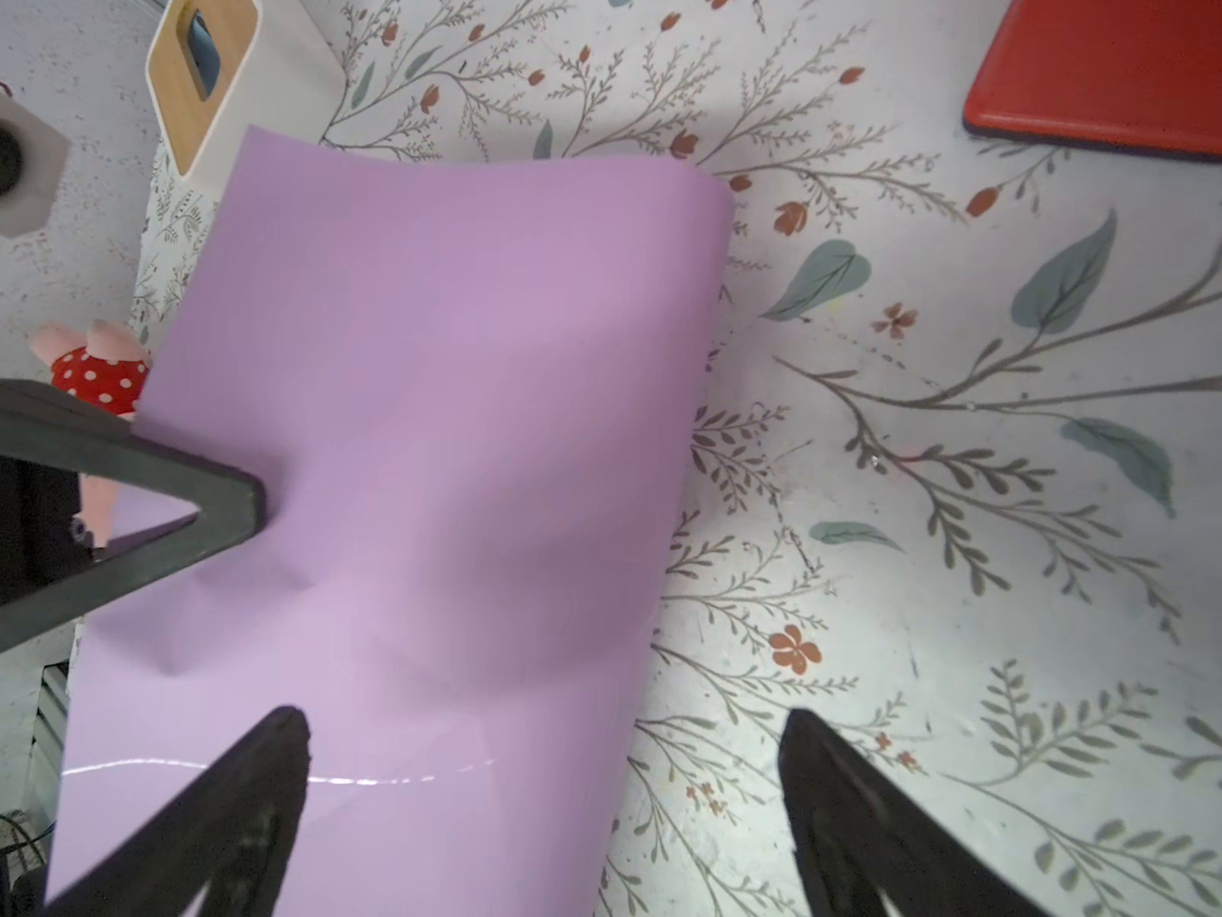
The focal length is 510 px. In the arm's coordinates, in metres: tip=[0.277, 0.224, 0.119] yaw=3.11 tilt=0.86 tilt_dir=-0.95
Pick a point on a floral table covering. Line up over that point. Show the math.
Floral table covering: pixel (974, 555)
Going straight down, the gripper lands at: (719, 655)
Error right in the image ≈ 0.073 m
Error up in the image ≈ 0.032 m
Image right, in the arm's axes = (cos(yaw), sin(yaw)) = (cos(3.11), sin(3.11)) = (-1.000, 0.032)
Image up, in the arm's axes = (-sin(yaw), cos(yaw)) = (-0.032, -1.000)
Move = error right × image right + error up × image up = 0.073 × (-1.000, 0.032) + 0.032 × (-0.032, -1.000) = (-0.074, -0.030) m
Goal = tip + move = (0.277, 0.224) + (-0.074, -0.030) = (0.203, 0.194) m
Length of the move = √((-0.074)² + (-0.030)²) = 0.080 m
Lined up already (within 0.02 m)? 0.080 ≥ 0.02, so no
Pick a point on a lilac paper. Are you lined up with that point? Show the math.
Lilac paper: pixel (439, 341)
Going straight down, the gripper lands at: (719, 655)
Error right in the image ≈ -0.047 m
Error up in the image ≈ 0.088 m
Image right, in the arm's axes = (cos(yaw), sin(yaw)) = (cos(3.11), sin(3.11)) = (-1.000, 0.032)
Image up, in the arm's axes = (-sin(yaw), cos(yaw)) = (-0.032, -1.000)
Move = error right × image right + error up × image up = -0.047 × (-1.000, 0.032) + 0.088 × (-0.032, -1.000) = (0.044, -0.090) m
Goal = tip + move = (0.277, 0.224) + (0.044, -0.090) = (0.321, 0.134) m
Length of the move = √(0.044² + (-0.090)²) = 0.100 m
Lined up (within 0.02 m)? 0.100 ≥ 0.02, so no
